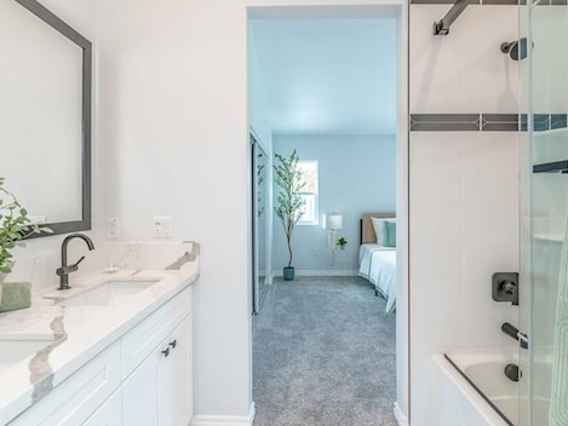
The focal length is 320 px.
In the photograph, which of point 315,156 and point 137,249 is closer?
point 137,249

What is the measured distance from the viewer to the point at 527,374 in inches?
45.4

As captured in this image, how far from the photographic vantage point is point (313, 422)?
6.06ft

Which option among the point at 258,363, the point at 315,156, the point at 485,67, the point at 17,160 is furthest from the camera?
the point at 315,156

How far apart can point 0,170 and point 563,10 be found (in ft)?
7.32

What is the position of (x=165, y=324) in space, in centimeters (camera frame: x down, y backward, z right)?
(48, -144, -50)

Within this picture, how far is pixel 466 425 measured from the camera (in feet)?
4.60

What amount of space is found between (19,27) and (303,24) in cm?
182

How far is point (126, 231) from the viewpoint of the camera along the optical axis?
1.84m

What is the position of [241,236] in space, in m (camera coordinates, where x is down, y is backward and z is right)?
(0.12, -1.79, -0.23)

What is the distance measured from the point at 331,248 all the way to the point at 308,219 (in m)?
0.66

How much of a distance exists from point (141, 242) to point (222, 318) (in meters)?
0.61

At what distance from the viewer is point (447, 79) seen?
1671 mm

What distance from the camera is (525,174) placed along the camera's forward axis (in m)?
1.19

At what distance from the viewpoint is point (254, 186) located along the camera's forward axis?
372 cm

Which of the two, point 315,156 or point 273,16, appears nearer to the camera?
point 273,16

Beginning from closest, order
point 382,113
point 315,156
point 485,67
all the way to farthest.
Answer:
point 485,67 → point 382,113 → point 315,156

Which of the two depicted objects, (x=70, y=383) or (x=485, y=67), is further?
(x=485, y=67)

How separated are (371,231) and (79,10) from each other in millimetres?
4822

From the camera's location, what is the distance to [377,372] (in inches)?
93.3

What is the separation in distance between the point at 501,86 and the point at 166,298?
6.47 ft

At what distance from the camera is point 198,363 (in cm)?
181

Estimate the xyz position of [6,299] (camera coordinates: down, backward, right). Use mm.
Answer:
(299, -1202, -966)
